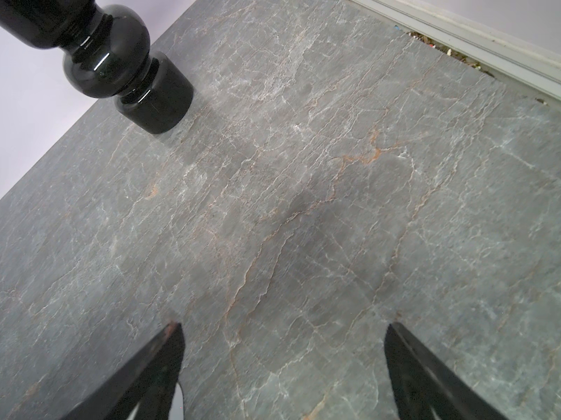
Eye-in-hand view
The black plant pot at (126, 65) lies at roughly 24.1 centimetres from the camera.
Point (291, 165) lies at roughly 22.4 centimetres from the camera.
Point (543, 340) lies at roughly 12.5 centimetres from the camera.
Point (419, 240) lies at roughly 16.2 centimetres from the camera.
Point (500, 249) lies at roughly 14.3 centimetres from the camera.
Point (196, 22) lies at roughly 39.7 centimetres from the camera.
